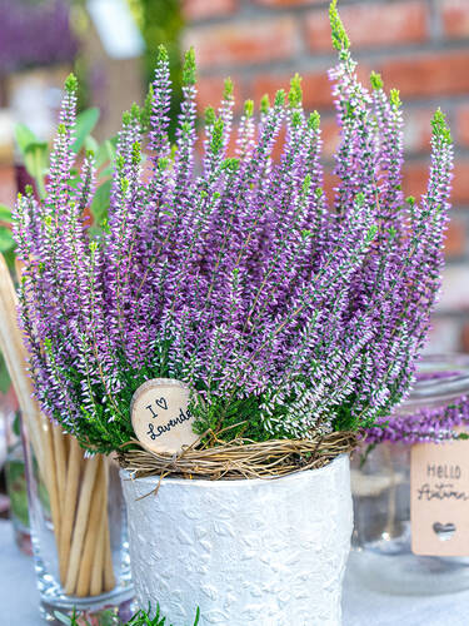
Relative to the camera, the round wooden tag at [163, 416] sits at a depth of 61.2 cm.
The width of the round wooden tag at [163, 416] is 4.2 cm.
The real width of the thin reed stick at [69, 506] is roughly 0.7 cm.
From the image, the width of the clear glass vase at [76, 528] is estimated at 5.8 cm.
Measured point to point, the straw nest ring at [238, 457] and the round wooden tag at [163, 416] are 4.6 cm apart.
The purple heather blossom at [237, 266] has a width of 23.6 cm.
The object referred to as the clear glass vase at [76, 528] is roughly 13.2 cm long.
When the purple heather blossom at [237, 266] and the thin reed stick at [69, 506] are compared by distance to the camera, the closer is the purple heather blossom.
